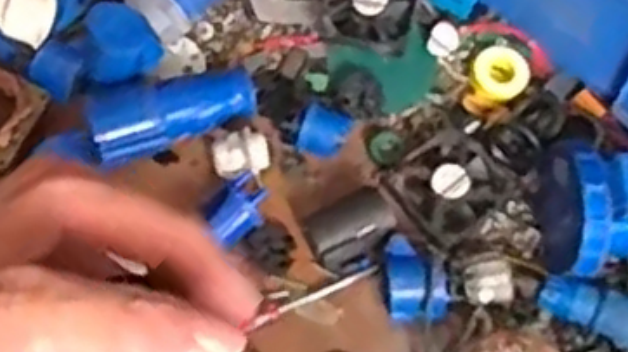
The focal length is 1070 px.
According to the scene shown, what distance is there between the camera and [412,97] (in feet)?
3.141

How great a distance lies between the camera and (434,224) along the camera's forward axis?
0.911 meters

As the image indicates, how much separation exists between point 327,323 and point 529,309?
0.163 meters

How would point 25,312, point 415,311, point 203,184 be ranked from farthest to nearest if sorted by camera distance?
point 203,184 → point 415,311 → point 25,312

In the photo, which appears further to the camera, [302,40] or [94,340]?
[302,40]

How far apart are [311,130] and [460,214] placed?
0.142m

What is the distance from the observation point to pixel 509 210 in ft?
3.061

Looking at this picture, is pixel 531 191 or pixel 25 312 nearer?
pixel 25 312

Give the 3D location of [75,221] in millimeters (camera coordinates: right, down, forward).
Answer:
(-52, 10, 233)

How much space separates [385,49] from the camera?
0.949 metres

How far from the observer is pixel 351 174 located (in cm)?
94.4

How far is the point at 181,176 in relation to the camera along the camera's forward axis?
95.5cm

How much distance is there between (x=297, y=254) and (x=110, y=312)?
704mm

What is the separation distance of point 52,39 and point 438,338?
42.4 centimetres

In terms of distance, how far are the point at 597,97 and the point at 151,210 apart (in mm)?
764

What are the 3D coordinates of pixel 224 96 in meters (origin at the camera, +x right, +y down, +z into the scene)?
(-0.078, -0.070, 0.931)

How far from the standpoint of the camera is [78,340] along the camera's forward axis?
0.206 meters

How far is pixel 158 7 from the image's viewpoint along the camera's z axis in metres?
0.911

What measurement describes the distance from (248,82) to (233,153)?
0.248ft

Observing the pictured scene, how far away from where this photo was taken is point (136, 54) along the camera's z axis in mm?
895

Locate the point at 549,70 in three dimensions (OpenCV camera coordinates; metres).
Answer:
(0.205, -0.093, 0.957)

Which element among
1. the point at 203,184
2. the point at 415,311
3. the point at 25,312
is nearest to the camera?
the point at 25,312
